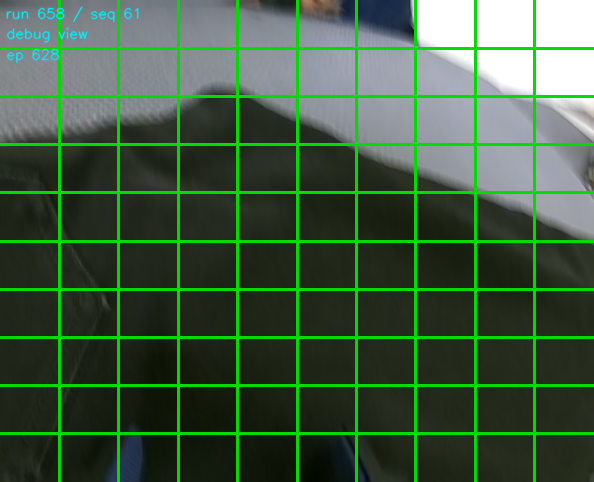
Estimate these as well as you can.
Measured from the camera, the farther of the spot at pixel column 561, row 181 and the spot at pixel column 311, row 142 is the spot at pixel column 561, row 181.
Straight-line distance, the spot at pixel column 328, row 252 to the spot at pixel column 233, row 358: 6.7 cm.
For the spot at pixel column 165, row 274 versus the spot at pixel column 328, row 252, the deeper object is the spot at pixel column 328, row 252.
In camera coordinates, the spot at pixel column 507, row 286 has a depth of 20.6 cm.
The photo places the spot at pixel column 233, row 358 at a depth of 13.0 cm.
